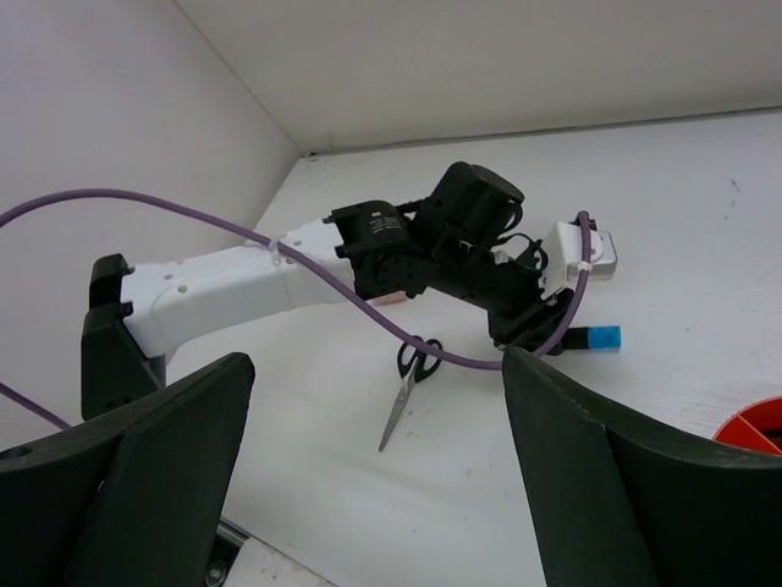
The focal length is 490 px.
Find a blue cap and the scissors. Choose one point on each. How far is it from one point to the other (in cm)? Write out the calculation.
Blue cap: pixel (601, 336), depth ~ 52.3 cm
Scissors: pixel (411, 363), depth ~ 63.7 cm
Offset in the image plane ~ 20.8 cm
Depth offset = 63.7 - 52.3 = 11.4 cm
Straight-line distance = sqrt(offset in the image plane**2 + depth offset**2) = sqrt(20.8**2 + 11.4**2) = 23.7 cm
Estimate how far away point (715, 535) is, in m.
0.06
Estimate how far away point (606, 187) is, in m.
0.66
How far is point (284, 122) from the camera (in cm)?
106.9
